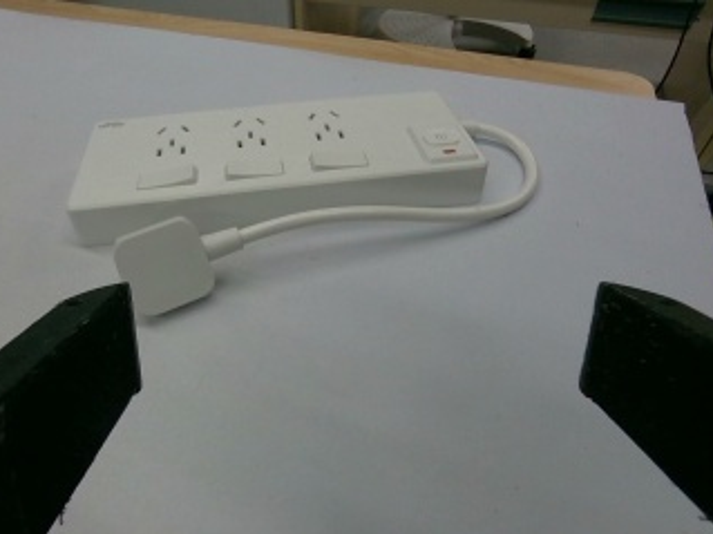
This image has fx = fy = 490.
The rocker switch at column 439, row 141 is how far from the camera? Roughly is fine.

27 cm or so.

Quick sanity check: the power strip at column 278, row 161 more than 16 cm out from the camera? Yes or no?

yes

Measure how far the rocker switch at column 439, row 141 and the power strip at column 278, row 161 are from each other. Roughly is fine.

approx 9 cm

